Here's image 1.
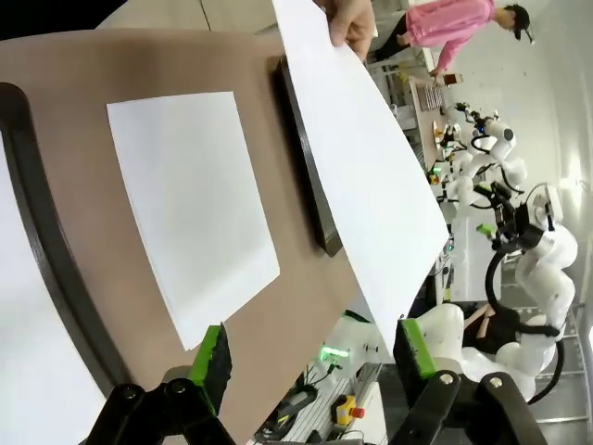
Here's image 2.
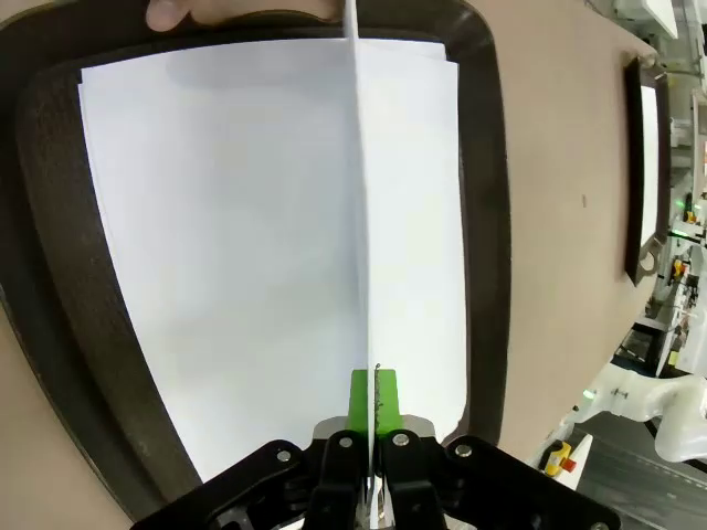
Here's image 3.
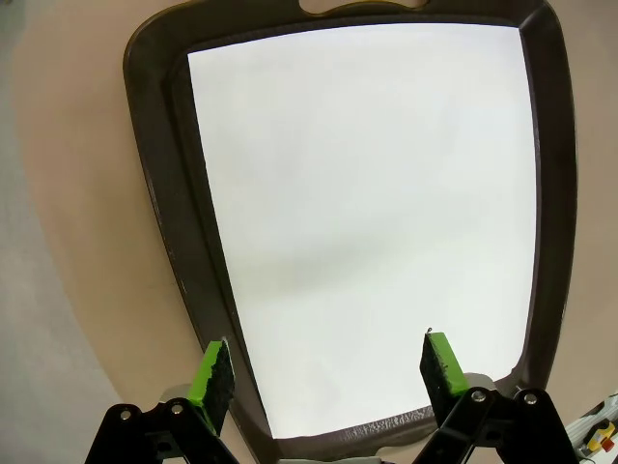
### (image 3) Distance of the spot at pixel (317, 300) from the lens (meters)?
Looks like 0.23 meters.

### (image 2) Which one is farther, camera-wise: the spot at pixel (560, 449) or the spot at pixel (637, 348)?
Farther: the spot at pixel (637, 348)

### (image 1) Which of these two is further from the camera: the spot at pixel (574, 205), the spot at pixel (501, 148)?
The spot at pixel (574, 205) is further away.

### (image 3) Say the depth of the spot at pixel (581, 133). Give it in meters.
About 0.23 meters from the camera.

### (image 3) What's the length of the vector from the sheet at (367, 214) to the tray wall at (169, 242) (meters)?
I'd say 0.12 meters.

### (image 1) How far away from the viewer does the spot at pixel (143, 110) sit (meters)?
Somewhere near 0.33 meters.

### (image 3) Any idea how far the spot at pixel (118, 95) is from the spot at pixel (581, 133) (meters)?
They're about 0.35 meters apart.

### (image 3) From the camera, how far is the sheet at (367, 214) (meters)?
0.22 meters, roughly.

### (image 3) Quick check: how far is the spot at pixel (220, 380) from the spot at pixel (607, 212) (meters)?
Somewhere around 0.37 meters.

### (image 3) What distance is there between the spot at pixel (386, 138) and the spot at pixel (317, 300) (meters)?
~0.12 meters

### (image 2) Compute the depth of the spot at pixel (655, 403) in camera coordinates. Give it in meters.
Looks like 0.75 meters.

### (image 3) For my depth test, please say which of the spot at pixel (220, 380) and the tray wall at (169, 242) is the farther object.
The tray wall at (169, 242) is deeper.

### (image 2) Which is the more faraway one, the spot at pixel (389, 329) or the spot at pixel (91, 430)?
The spot at pixel (389, 329) is more distant.

